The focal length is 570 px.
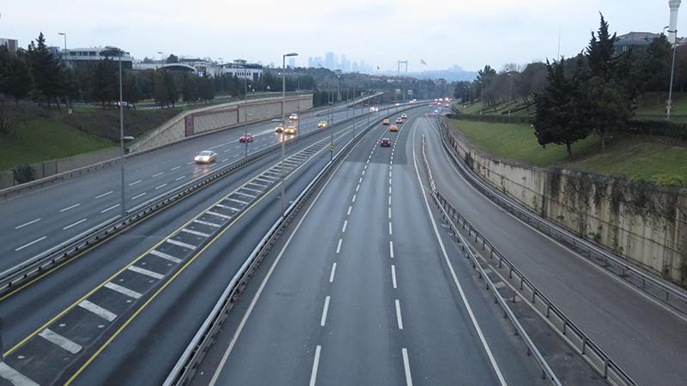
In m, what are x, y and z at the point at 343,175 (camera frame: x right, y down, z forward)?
(-0.04, -1.81, 58.97)

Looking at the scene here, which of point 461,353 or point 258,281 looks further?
point 258,281

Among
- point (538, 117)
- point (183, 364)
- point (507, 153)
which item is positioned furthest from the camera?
point (507, 153)

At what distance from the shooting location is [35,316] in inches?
800

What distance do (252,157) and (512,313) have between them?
4541cm

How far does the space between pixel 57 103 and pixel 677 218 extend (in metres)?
69.4

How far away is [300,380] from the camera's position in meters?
16.3

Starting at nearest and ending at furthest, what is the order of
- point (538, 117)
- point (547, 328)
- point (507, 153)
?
1. point (547, 328)
2. point (538, 117)
3. point (507, 153)

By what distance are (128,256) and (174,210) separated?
10796 mm

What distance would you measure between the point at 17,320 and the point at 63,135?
48.5 m

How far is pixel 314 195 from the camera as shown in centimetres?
4769

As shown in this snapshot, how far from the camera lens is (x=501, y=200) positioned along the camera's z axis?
43.8 m

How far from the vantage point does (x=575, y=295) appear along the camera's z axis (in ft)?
79.9

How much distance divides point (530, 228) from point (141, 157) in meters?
44.2

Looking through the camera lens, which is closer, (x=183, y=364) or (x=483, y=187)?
(x=183, y=364)

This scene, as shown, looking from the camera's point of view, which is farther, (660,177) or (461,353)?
(660,177)

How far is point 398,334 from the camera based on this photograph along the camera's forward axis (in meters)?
19.8

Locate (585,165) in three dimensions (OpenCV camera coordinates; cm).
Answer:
(1624, -187, 3853)

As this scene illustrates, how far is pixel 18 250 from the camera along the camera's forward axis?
2856cm

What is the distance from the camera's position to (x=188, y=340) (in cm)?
1881

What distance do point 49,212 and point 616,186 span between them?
111 ft

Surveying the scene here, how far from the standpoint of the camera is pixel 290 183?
52.8 meters

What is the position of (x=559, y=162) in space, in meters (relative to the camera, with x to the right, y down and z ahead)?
(16.41, -2.32, 43.59)
